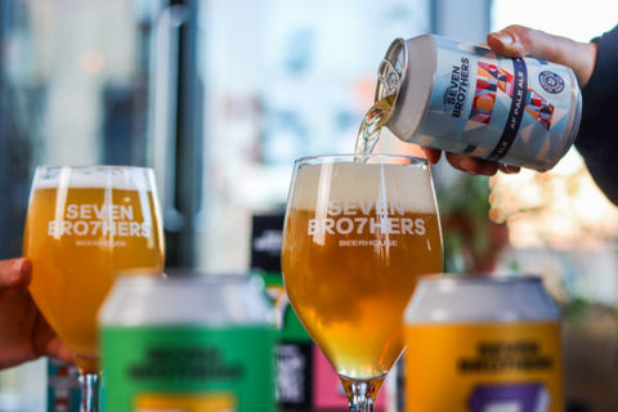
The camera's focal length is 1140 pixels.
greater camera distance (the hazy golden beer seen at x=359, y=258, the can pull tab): The can pull tab.
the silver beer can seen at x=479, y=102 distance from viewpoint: 63.4 centimetres.
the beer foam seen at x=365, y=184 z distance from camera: 59.5 centimetres.
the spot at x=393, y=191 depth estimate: 59.5 centimetres.
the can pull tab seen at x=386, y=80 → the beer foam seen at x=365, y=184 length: 11.4 centimetres.
